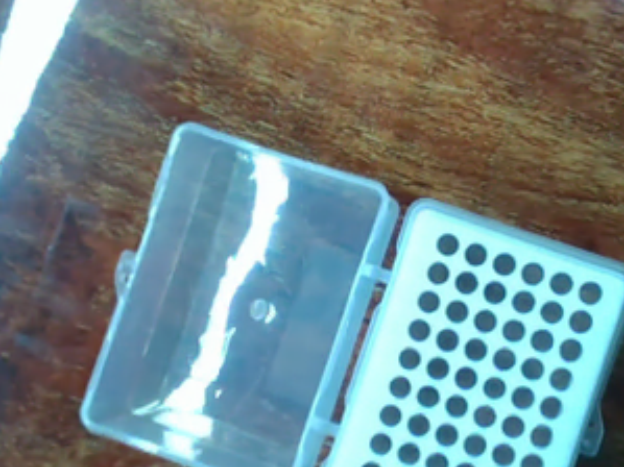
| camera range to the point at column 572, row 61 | 38 centimetres |
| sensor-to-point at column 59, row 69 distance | 41 centimetres |
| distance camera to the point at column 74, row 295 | 40 centimetres |
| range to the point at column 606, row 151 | 38 centimetres |
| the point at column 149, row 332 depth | 39 centimetres |
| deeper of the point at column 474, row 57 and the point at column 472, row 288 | the point at column 474, row 57 |
